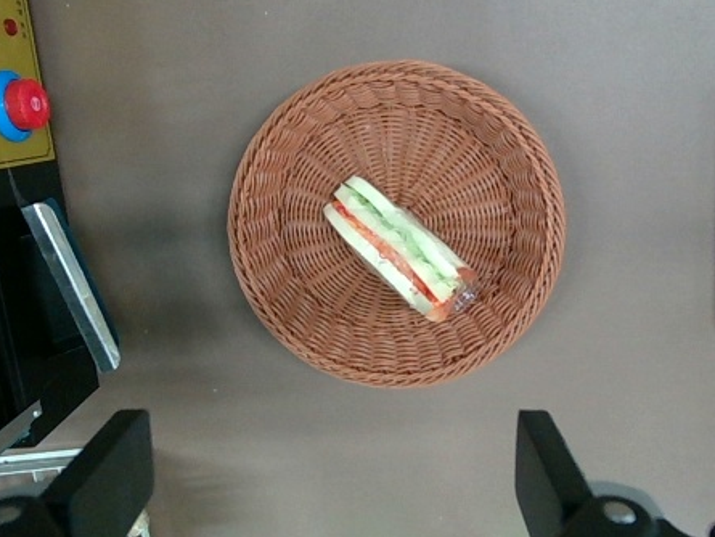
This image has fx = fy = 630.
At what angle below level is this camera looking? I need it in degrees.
71 deg

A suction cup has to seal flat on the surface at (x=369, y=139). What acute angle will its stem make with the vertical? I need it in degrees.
3 deg

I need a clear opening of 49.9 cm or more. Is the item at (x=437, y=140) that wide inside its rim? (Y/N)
N

